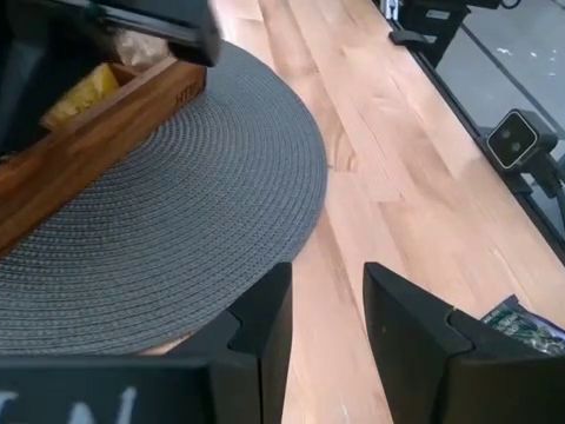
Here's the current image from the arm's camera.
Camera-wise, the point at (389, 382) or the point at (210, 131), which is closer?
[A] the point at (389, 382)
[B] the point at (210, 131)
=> A
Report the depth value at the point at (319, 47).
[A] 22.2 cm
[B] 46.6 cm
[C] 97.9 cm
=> B
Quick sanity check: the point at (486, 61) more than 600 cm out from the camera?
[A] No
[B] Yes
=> A
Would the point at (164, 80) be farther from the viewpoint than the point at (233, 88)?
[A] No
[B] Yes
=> A
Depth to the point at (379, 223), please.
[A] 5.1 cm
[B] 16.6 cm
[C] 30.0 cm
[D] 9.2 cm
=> C
